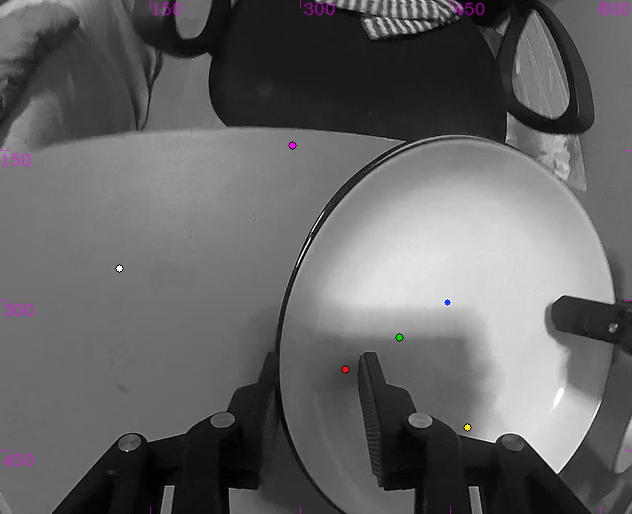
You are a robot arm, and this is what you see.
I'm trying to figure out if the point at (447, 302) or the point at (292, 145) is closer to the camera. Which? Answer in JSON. {"result": "point at (447, 302)"}
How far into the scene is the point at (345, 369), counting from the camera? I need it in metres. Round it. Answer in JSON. {"result_m": 0.11}
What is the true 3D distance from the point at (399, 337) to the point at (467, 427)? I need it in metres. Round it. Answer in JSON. {"result_m": 0.06}
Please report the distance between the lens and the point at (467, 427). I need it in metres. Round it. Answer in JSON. {"result_m": 0.12}
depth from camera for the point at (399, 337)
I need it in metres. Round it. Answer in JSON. {"result_m": 0.12}
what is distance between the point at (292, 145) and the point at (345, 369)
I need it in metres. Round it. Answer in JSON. {"result_m": 0.11}
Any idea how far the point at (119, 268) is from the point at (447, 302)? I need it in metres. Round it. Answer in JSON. {"result_m": 0.16}
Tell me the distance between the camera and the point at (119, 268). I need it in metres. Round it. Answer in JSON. {"result_m": 0.14}
